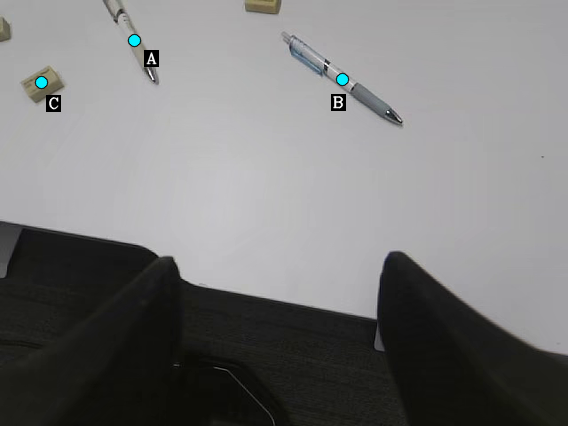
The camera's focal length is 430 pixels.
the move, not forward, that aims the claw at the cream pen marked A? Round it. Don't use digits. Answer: left fourteen centimetres, up three centimetres
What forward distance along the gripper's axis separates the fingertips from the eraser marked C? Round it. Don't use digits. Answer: thirty-three centimetres
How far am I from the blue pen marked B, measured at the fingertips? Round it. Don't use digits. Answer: thirty-two centimetres
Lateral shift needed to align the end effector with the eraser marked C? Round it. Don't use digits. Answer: left twenty-two centimetres
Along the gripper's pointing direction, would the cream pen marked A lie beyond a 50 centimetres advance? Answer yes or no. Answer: no
